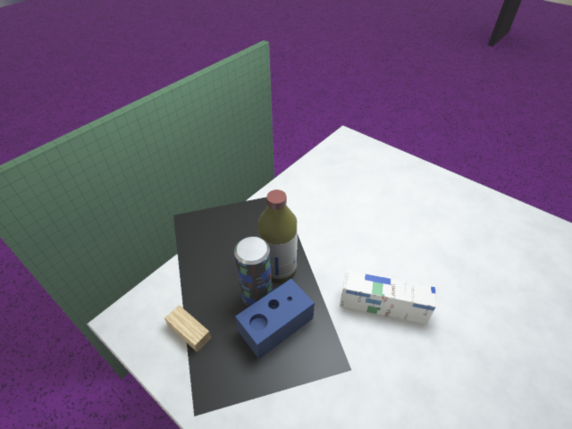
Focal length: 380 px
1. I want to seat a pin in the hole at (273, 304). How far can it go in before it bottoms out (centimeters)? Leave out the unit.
2
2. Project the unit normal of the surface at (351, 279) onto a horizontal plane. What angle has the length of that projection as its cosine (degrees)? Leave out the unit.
90
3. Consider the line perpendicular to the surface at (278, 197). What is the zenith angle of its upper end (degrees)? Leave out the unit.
1
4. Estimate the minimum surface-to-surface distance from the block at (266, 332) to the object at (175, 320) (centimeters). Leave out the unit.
4
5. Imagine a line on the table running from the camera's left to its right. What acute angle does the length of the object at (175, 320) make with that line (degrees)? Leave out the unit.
40
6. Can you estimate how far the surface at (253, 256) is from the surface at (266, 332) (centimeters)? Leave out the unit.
12
